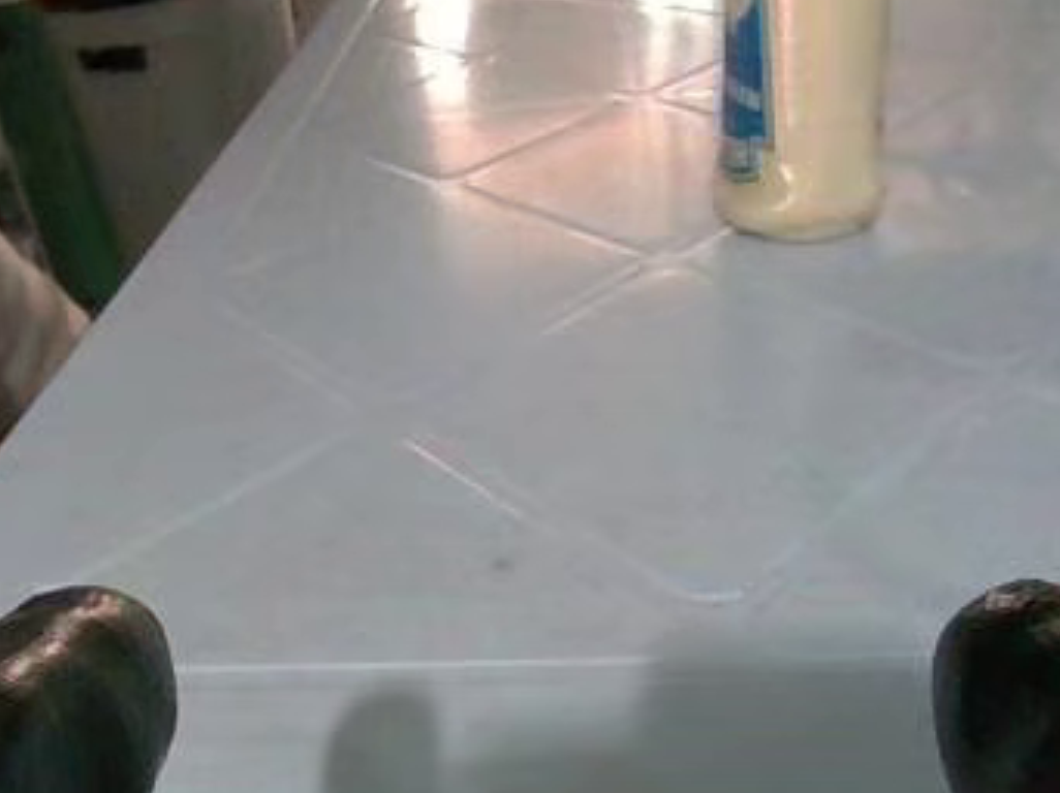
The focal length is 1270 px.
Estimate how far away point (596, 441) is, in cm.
28.0
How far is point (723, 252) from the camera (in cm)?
35.5
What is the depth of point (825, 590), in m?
0.231
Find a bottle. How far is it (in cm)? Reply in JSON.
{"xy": [807, 26], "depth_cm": 31.8}
